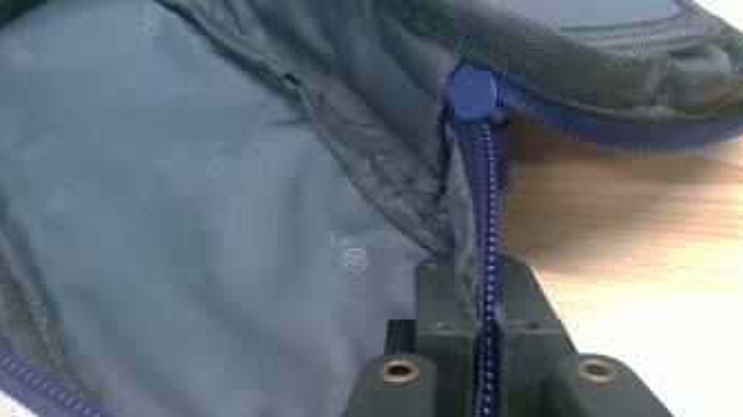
Can you estimate how wide the slider actually is?
1.0 cm

